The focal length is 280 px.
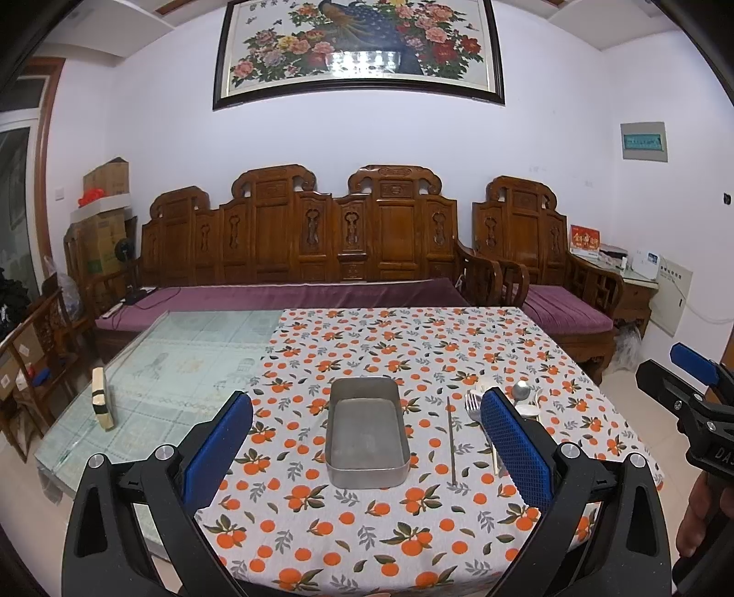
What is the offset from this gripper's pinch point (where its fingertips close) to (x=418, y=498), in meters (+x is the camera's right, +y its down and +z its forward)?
(0.075, 0.234, 0.210)

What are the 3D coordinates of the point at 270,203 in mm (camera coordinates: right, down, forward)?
(-554, -631, 1478)

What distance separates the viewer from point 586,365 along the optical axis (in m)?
1.158

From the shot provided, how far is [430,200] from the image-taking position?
1.475 meters

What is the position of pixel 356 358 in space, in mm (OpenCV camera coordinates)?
(-25, 111, 680)

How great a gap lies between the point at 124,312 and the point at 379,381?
1531mm

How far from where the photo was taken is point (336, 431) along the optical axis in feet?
1.527

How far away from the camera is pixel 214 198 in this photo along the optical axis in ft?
4.895

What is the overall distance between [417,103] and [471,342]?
1.399 m

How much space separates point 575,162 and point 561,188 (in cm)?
26.6

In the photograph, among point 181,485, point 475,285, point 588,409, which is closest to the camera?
point 181,485

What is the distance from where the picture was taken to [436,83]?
1212mm

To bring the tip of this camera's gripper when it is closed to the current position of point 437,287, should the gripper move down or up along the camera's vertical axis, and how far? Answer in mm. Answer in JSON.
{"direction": "up", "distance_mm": 167}

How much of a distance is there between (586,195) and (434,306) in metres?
1.457

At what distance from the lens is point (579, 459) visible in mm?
58

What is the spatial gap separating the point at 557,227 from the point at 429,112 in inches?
42.34

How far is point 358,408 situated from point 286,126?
1573mm

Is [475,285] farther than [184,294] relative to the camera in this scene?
No

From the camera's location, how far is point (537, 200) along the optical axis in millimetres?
1437

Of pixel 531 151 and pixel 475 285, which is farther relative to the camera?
pixel 531 151

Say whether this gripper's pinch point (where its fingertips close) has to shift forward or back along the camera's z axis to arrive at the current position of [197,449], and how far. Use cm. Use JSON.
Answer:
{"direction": "back", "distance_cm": 6.1}

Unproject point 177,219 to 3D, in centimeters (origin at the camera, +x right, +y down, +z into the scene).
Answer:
(-124.5, -61.4, 148.1)

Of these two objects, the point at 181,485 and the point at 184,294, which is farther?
the point at 184,294

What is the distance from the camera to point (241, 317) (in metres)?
0.890

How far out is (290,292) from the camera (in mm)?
1406

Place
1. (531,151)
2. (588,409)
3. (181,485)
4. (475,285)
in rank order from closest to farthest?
(181,485), (588,409), (475,285), (531,151)

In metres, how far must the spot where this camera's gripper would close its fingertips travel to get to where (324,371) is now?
0.522
